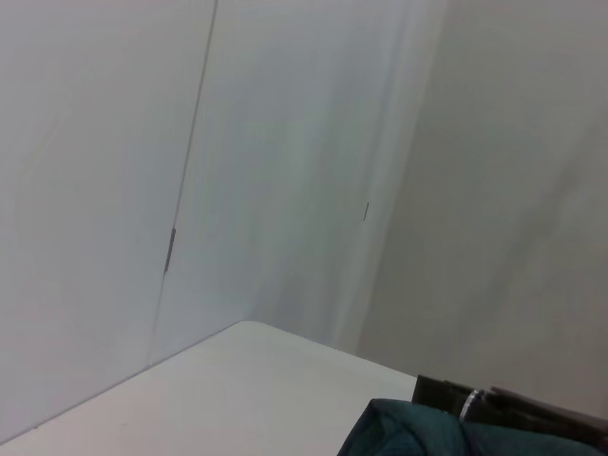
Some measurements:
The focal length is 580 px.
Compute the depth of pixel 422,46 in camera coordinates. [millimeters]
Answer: roughly 1204 millimeters
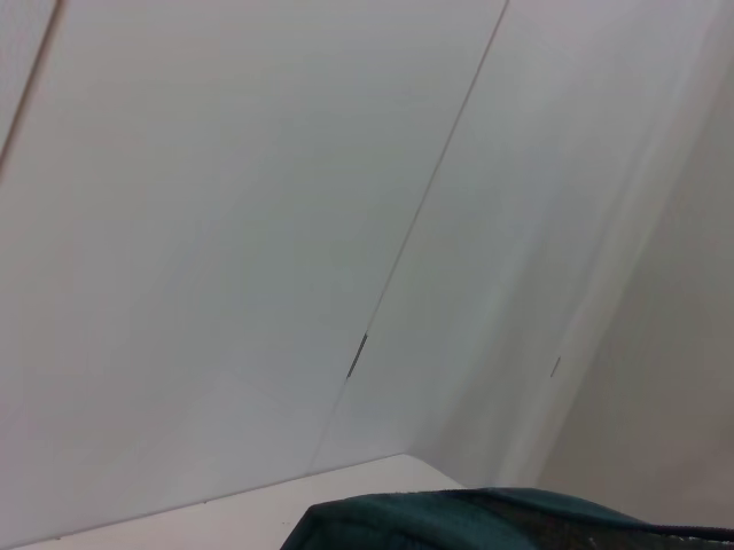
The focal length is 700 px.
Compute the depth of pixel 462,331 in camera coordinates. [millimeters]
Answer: roughly 798 millimeters
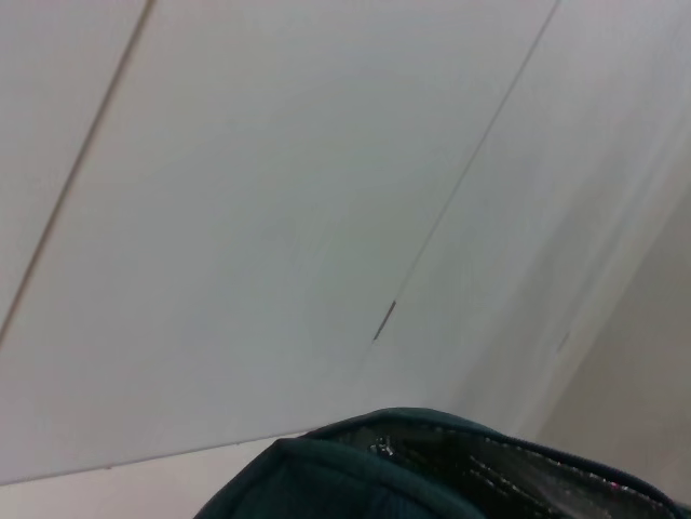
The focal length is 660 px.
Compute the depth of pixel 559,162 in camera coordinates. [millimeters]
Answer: roughly 745 millimeters
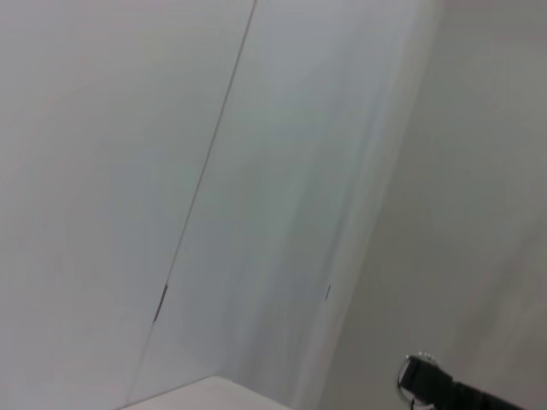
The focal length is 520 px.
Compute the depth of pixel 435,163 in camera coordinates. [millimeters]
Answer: roughly 1491 millimeters
